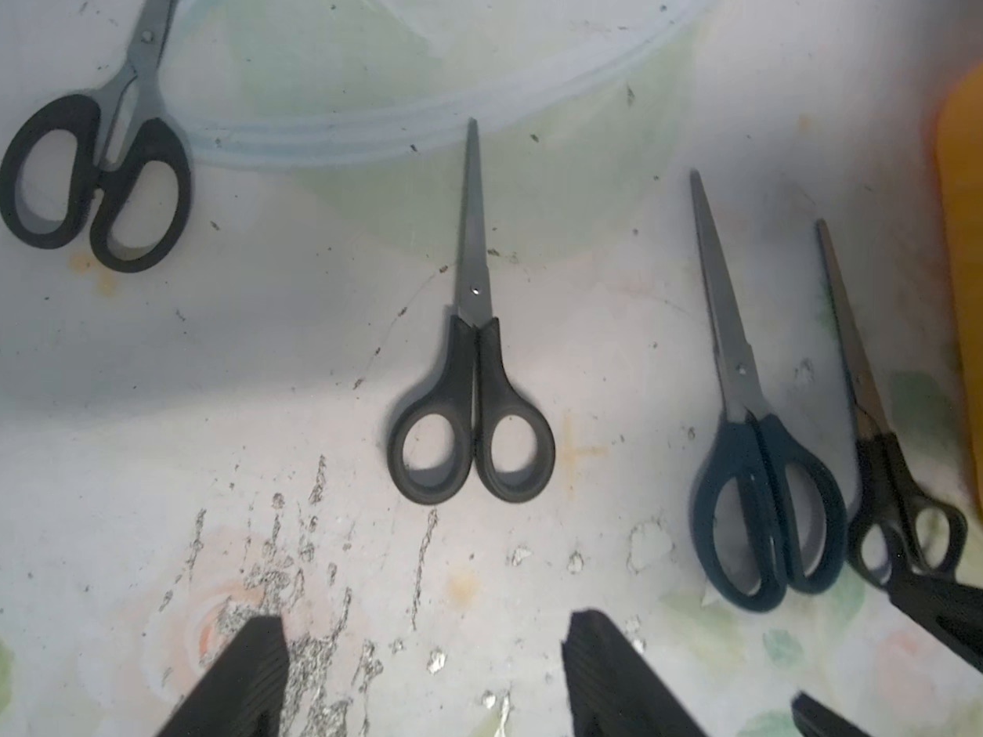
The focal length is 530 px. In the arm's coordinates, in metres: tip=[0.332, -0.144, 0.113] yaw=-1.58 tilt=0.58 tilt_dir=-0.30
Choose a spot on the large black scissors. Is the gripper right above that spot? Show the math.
Large black scissors: at (752, 456)
Spot straight below the gripper: (374, 487)
Error right in the picture ≈ 0.157 m
Error up in the picture ≈ 0.006 m
Picture right, in the arm's axes = (cos(yaw), sin(yaw)) = (cos(-1.58), sin(-1.58)) = (-0.009, -1.000)
Picture up, in the arm's axes = (-sin(yaw), cos(yaw)) = (1.000, -0.009)
Move = error right * picture right + error up * picture up = 0.157 * (-0.009, -1.000) + 0.006 * (1.000, -0.009) = (0.005, -0.157) m
Goal = tip + move = (0.332, -0.144) + (0.005, -0.157) = (0.337, -0.301) m
Distance to move = sqrt(0.005^2 + (-0.157)^2) = 0.157 m
Lined up (within 0.02 m)? 0.157 >= 0.02, so no
